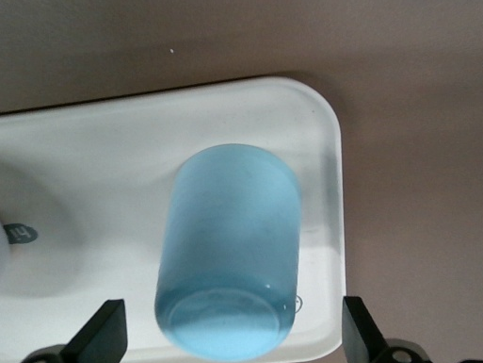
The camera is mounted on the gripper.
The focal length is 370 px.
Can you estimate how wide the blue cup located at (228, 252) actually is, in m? Side to side, the width of the blue cup located at (228, 252) is about 0.061 m.
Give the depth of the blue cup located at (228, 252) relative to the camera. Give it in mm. In camera coordinates, the blue cup located at (228, 252) has a depth of 142 mm.
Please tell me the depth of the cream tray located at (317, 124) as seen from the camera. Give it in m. The cream tray located at (317, 124) appears at a camera distance of 0.194 m.
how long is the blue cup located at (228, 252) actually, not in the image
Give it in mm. The estimated length of the blue cup located at (228, 252) is 104 mm.
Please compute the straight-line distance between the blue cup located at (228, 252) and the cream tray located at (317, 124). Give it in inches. The 3D distance between the blue cup located at (228, 252) and the cream tray located at (317, 124) comes to 3.4 in.
